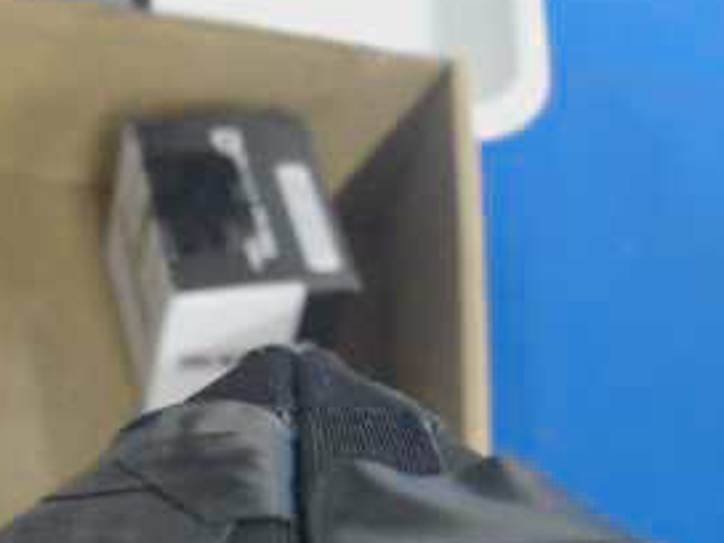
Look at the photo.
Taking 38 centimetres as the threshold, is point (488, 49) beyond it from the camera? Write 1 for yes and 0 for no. 1
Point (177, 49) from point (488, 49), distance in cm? 11.3
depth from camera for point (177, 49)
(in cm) 42.6
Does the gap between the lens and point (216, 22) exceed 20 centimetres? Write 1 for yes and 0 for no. 1
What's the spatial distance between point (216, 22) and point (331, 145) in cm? 4.8
